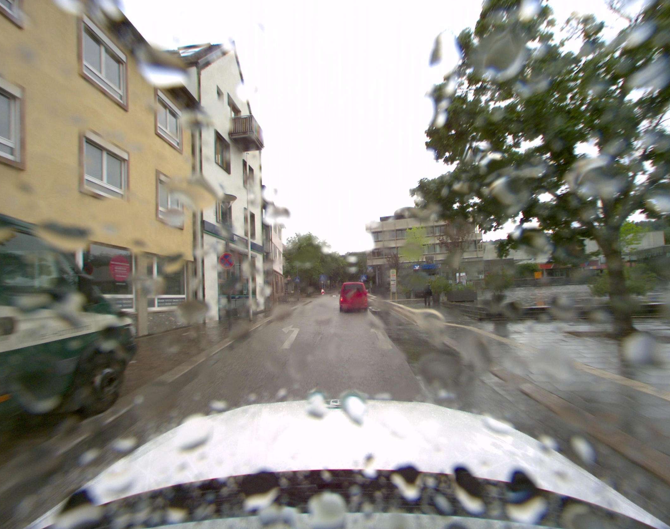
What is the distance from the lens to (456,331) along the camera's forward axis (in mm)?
9645

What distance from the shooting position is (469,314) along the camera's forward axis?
44.6 feet

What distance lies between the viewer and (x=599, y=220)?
25.9ft

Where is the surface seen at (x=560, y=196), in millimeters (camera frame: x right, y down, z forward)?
(5977, -1765, 8231)

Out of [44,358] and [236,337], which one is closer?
[44,358]

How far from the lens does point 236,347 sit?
311 inches

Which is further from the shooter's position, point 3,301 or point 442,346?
point 442,346

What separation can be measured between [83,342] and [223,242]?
13628 mm

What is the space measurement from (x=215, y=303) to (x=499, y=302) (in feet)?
43.1

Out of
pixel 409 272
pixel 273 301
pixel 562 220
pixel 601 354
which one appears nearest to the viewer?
pixel 601 354

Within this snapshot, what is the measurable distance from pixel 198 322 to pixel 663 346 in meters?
15.0

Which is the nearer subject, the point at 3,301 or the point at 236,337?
the point at 3,301

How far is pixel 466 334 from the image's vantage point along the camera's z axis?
8.83 m

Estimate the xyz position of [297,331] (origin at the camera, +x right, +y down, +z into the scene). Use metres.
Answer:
(-1.31, 2.30, 10.52)

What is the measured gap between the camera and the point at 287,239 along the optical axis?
61.7 m

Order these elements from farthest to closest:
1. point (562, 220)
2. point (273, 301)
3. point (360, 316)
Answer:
point (273, 301) → point (360, 316) → point (562, 220)

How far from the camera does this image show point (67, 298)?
337 cm

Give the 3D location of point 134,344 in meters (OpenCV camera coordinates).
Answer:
(-2.87, 1.13, 4.29)

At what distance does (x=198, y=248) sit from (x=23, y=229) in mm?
11575

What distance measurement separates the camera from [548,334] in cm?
825

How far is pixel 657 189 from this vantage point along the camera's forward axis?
24.9ft

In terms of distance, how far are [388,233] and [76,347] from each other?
214 ft

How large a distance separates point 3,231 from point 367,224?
62.6 m
